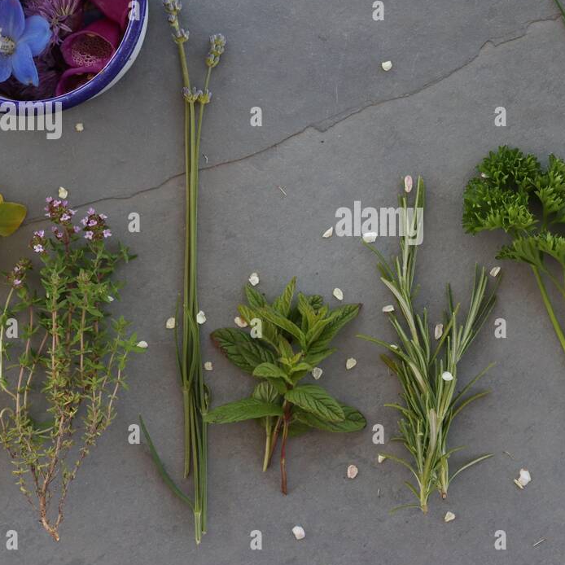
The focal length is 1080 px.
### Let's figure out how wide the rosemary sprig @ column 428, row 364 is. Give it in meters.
0.042 meters.

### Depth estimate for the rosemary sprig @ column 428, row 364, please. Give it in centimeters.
43.0 centimeters.

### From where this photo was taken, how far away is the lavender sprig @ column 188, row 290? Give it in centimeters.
43.1 centimeters.

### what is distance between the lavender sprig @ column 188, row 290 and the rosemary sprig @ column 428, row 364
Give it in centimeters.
10.1 centimeters.

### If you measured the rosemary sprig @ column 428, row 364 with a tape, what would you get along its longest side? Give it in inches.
5.2 inches.

